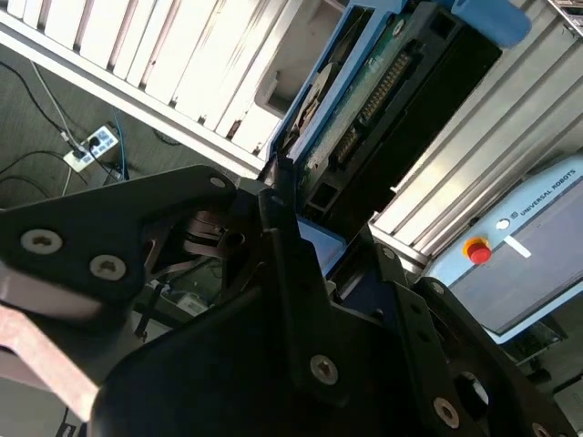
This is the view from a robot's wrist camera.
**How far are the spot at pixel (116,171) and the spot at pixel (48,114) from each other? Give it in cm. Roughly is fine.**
Estimated: 30 cm.

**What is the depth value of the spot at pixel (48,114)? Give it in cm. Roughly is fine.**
Approximately 130 cm.

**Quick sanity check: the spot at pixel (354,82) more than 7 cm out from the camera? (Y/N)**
Y

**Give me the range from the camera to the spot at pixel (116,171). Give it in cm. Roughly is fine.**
It's roughly 139 cm from the lens.

